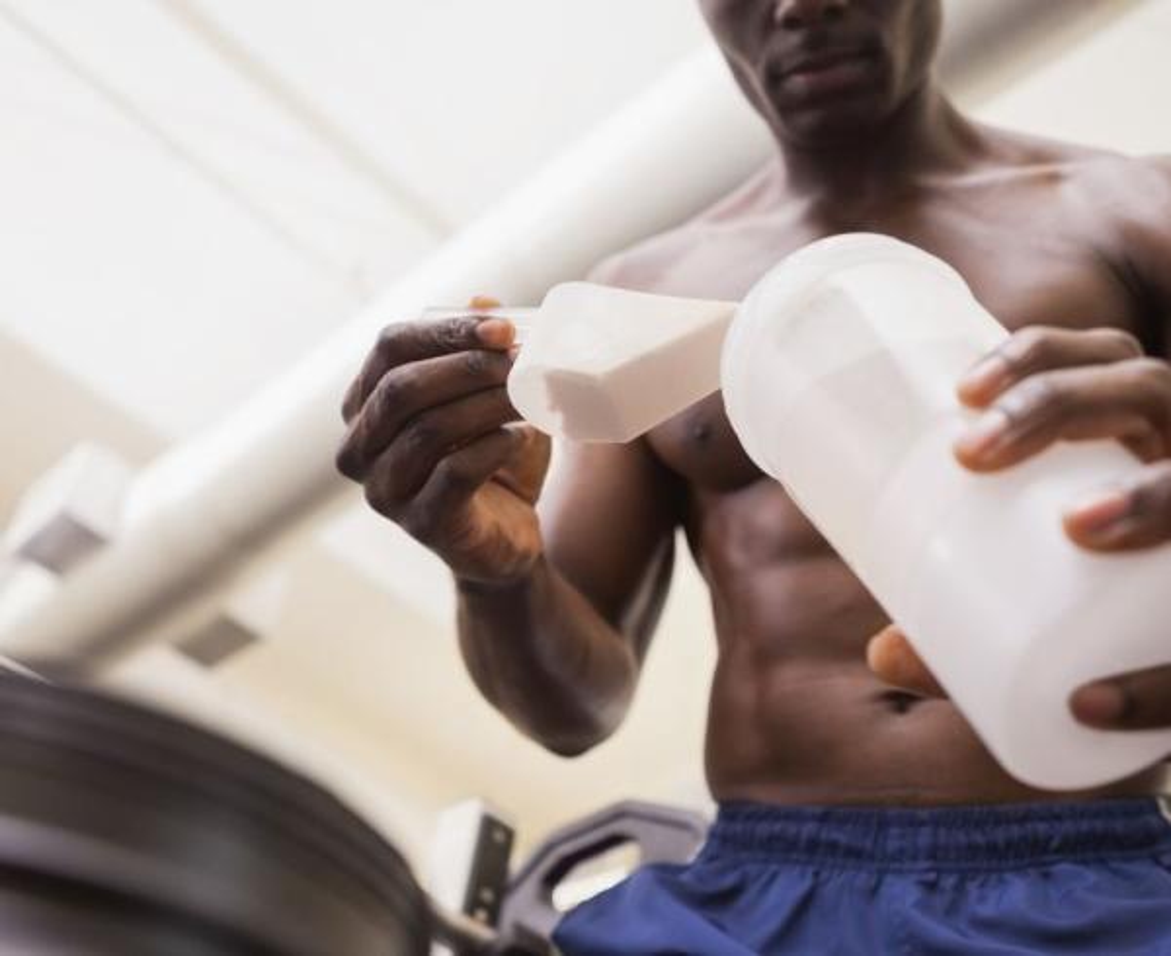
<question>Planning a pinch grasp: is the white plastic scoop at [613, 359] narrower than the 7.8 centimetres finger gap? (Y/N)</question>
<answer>Y</answer>
